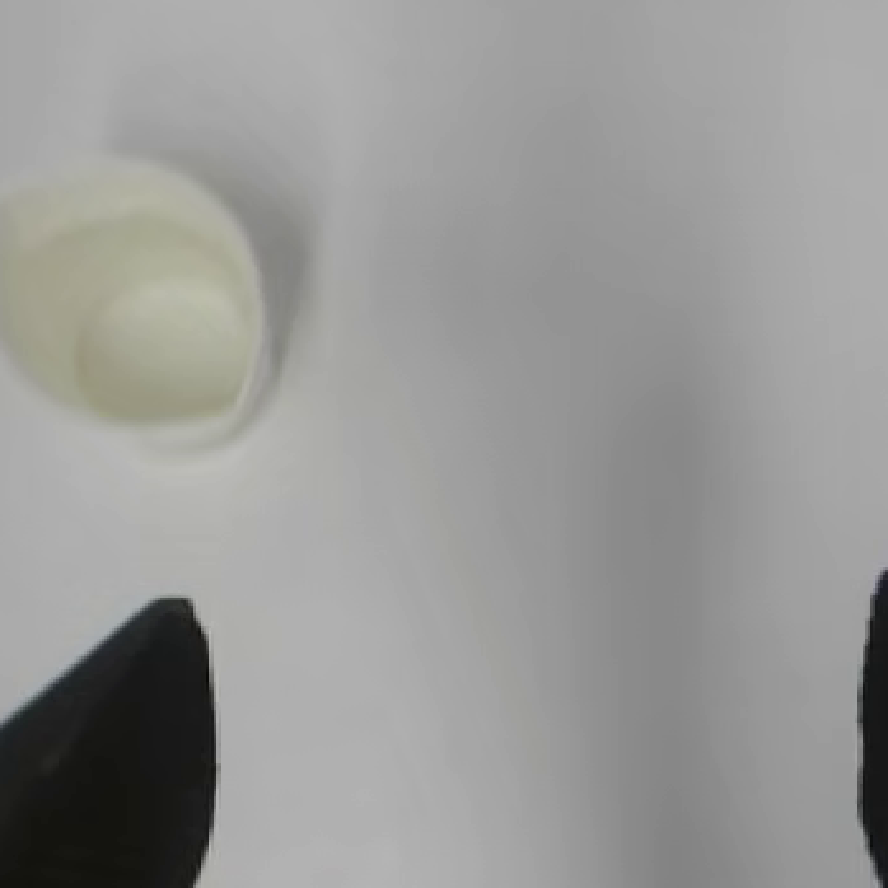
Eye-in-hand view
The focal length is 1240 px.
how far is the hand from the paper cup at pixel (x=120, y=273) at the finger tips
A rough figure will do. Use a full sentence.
The paper cup at pixel (x=120, y=273) sits 12 in from the gripper's fingertips.

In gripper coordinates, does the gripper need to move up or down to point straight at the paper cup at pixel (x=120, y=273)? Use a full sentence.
In the end effector's frame, pointing straight at the paper cup at pixel (x=120, y=273) requires the gripper to move down.

